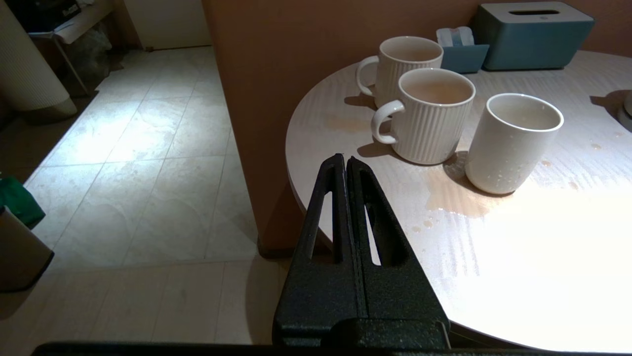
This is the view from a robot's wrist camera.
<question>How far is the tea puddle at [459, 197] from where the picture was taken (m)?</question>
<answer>0.395</answer>
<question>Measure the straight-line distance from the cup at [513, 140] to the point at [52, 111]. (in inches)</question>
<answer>87.8</answer>
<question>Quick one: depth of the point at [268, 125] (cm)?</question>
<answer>82.4</answer>
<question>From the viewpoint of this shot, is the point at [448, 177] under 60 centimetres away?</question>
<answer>yes</answer>
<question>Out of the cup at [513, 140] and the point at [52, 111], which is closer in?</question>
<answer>cup at [513, 140]</answer>
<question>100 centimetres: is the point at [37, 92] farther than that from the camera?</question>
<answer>yes</answer>
